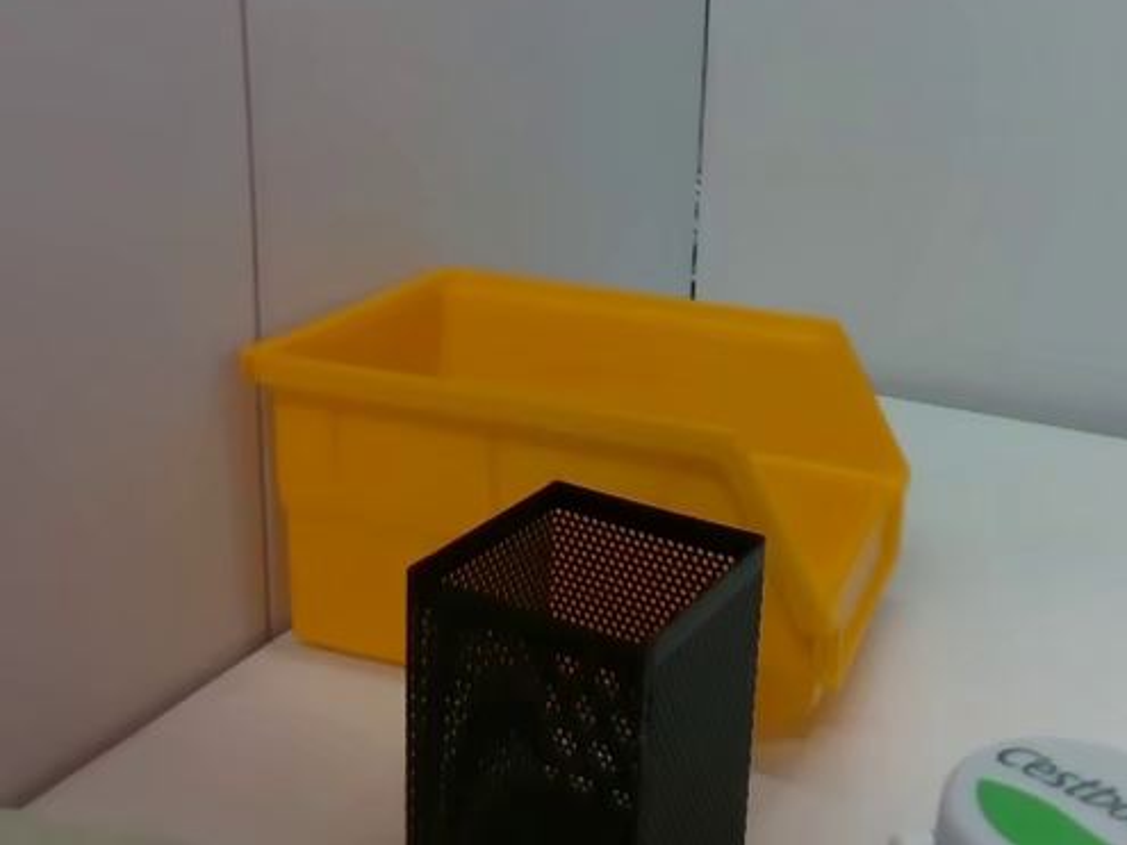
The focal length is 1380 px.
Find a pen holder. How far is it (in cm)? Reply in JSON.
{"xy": [583, 632], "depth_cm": 33.3}
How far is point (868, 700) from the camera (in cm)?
51.5
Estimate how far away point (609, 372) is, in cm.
58.9
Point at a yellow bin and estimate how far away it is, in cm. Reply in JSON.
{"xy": [463, 390], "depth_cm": 46.3}
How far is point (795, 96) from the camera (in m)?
0.838
